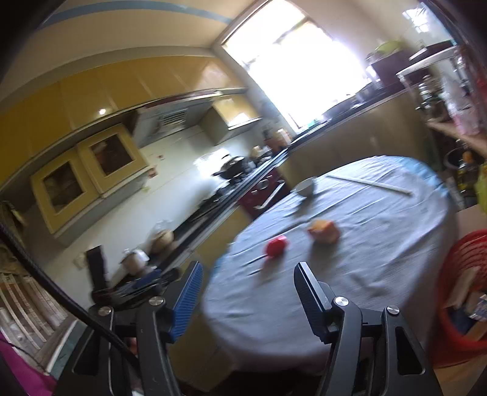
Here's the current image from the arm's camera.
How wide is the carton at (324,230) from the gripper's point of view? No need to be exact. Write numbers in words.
six centimetres
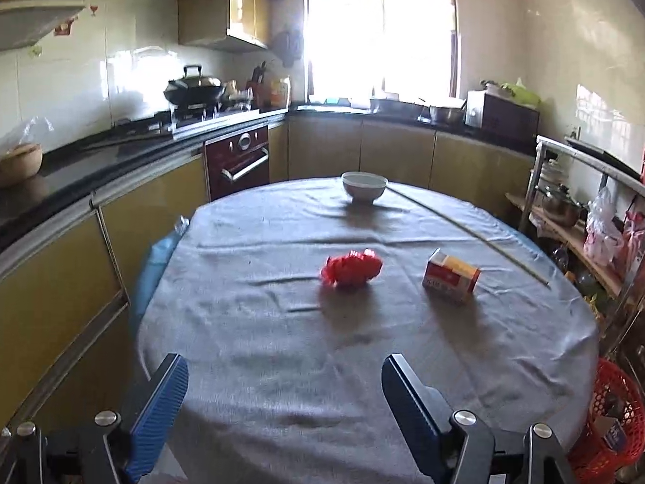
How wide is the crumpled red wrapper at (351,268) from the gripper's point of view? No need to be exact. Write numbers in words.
five centimetres
